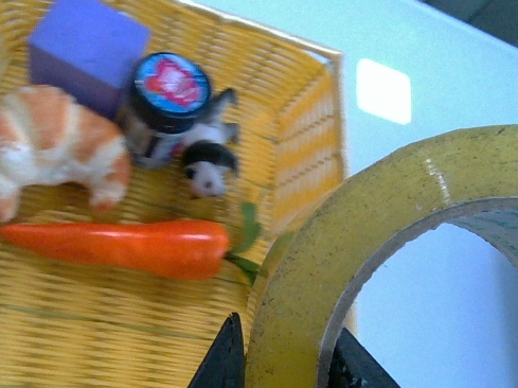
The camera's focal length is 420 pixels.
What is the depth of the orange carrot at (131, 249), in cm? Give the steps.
Real span ~ 12.6 cm
Endpoints: (24, 249), (227, 249)
Span in pixels = 227 - 24 = 203 px
Distance = focal length * real span / span in pixels = 420 * 12.6 / 203 = 26.1 cm
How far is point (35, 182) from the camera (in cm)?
26.2
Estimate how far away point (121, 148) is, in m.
0.277
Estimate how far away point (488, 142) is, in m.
0.085
